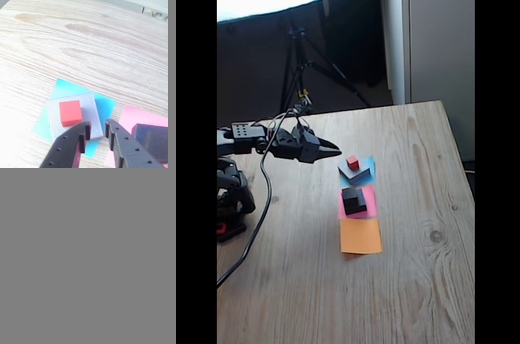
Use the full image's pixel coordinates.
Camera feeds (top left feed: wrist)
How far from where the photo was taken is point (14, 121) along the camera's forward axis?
0.971 feet

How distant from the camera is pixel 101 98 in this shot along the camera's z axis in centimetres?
31.9

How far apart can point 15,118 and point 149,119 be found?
0.896 ft

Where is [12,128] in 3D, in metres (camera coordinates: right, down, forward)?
(-0.146, 0.092, 0.289)

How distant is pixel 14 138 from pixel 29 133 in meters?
0.036

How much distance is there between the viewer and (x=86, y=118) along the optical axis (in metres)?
0.268

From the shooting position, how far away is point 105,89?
333mm

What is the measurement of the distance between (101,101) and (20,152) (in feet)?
0.630

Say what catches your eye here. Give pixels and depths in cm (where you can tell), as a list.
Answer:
- small dark grey block [157, 141]
- blue paper square [104, 104]: 31.3 cm
- medium black block [142, 128]
- pink paper square [131, 115]
- wide flat grey square block [90, 113]

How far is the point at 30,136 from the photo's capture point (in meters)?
0.284

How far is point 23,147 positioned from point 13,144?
0.071 feet

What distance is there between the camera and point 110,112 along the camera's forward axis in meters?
0.306

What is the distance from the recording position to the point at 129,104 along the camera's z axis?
0.314 meters

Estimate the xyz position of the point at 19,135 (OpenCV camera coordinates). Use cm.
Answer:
(-12.8, 10.3, 28.4)

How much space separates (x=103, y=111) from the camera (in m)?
0.306
